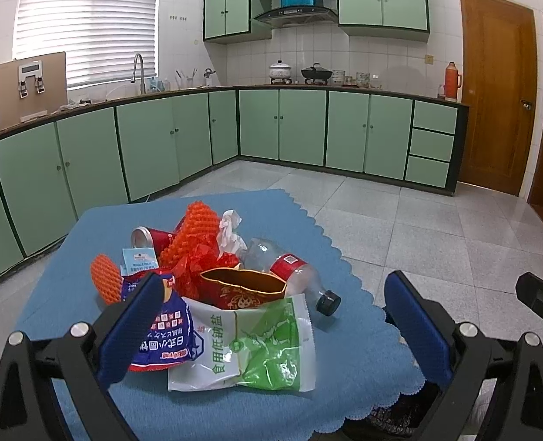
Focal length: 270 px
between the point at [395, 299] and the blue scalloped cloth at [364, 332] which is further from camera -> The blue scalloped cloth at [364, 332] is deeper.
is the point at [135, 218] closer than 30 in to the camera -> Yes
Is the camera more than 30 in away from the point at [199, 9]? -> Yes
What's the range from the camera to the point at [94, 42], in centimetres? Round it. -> Around 141 cm.
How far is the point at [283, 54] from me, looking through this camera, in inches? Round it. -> 99 in.
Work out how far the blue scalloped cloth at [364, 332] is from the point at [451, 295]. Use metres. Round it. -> Approximately 0.96 m.
